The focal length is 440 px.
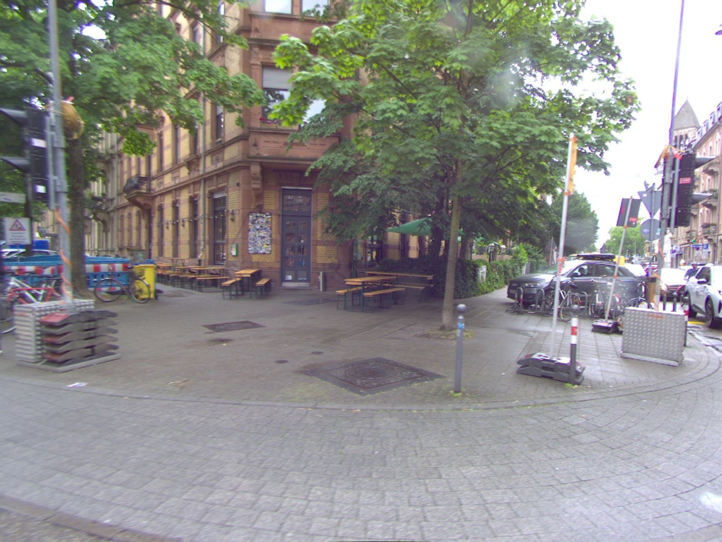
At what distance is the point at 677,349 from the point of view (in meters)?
7.07

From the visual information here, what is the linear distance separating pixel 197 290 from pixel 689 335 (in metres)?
14.4

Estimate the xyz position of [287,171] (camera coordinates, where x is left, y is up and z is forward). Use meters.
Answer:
(2.62, 3.40, 16.09)

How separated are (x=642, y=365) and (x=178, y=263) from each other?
18285 millimetres

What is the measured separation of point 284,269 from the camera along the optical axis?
16.6 m

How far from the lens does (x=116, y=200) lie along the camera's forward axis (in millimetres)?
33365

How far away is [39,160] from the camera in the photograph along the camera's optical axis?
5.98m

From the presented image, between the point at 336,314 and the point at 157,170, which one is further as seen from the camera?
the point at 157,170

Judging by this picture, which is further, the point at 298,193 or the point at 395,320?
the point at 298,193

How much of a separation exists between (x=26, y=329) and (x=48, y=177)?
6.29ft

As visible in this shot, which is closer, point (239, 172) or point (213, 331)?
point (213, 331)

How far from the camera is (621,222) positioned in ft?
31.7

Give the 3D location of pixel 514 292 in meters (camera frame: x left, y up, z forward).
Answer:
(-4.84, -0.64, 13.71)

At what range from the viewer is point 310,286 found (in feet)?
53.3

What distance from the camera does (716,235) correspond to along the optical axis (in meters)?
43.6

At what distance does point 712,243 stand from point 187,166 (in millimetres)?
50248

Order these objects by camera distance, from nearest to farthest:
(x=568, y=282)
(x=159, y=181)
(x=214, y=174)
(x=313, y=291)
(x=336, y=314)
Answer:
(x=336, y=314) < (x=568, y=282) < (x=313, y=291) < (x=214, y=174) < (x=159, y=181)

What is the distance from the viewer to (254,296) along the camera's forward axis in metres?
14.0

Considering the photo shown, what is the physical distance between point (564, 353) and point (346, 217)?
929cm

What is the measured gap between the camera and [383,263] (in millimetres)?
15667

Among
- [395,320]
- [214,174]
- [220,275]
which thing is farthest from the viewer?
[214,174]

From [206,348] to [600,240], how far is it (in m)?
47.6

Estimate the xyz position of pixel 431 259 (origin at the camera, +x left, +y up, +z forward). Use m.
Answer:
(-2.45, 0.38, 15.25)
